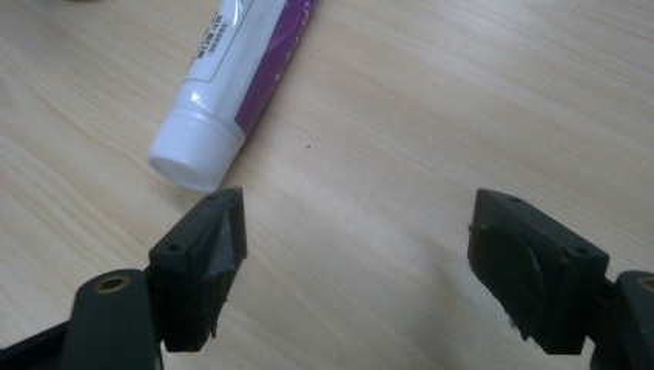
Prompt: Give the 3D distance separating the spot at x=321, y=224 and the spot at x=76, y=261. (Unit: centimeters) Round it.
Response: 10 cm

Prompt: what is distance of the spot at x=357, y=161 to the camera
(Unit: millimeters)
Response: 140 mm

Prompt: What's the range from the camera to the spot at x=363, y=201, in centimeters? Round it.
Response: 13 cm

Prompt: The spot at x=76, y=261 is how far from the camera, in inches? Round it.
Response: 5 in

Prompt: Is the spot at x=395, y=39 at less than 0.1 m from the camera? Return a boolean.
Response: False

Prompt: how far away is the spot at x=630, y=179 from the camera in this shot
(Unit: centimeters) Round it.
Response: 13 cm

